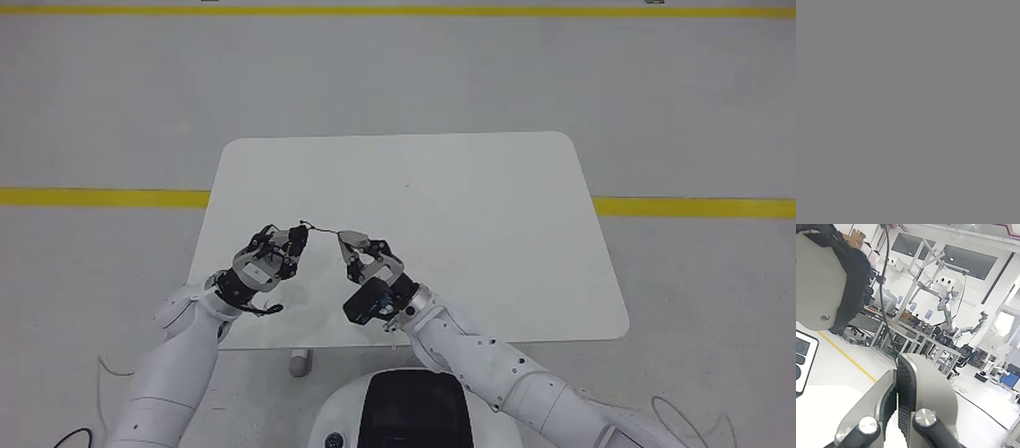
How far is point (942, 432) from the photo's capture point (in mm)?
77

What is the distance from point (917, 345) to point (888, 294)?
1281 millimetres

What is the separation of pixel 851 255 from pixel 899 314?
4.694m

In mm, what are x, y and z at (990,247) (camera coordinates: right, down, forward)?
(2355, -2453, 6712)

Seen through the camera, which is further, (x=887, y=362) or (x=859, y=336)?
(x=859, y=336)

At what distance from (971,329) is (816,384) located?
375.0 cm

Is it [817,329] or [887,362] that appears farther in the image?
[887,362]

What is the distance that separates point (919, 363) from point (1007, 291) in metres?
6.888

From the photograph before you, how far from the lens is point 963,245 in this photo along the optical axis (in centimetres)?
702.7

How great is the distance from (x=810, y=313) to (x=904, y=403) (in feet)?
0.259

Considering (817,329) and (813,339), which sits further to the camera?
(813,339)

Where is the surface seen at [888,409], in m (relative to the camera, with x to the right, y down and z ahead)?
(-0.010, 0.038, 0.103)

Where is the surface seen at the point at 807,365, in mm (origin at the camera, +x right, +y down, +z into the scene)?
(-104, 32, 207)

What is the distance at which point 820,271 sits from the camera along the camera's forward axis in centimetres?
11.5

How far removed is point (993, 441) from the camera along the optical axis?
9.500ft

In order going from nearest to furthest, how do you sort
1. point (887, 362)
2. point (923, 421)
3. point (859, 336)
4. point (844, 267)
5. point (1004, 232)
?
point (923, 421) < point (844, 267) < point (887, 362) < point (859, 336) < point (1004, 232)

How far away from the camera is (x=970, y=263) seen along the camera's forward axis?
6.918m

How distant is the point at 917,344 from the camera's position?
4444 mm

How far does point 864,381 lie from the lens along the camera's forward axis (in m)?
2.626

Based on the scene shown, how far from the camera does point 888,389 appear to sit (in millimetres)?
106

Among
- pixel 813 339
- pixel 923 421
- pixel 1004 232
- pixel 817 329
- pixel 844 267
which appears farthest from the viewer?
pixel 1004 232

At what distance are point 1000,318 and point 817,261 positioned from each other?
667.7cm

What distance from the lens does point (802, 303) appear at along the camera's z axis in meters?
0.123
